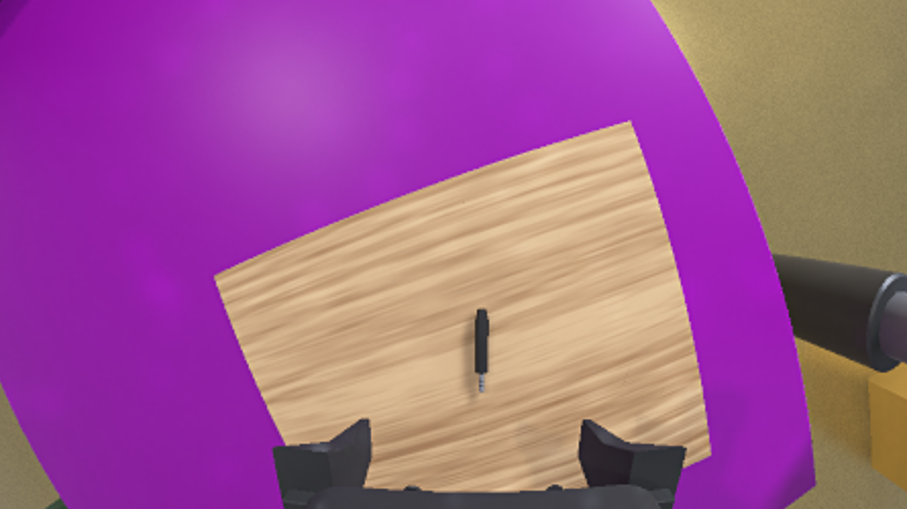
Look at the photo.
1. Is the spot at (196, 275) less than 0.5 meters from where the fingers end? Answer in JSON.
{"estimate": true}
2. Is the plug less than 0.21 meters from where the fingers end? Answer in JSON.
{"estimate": true}
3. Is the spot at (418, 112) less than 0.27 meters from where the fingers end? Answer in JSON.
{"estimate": true}
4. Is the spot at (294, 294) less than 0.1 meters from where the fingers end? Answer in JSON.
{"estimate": false}
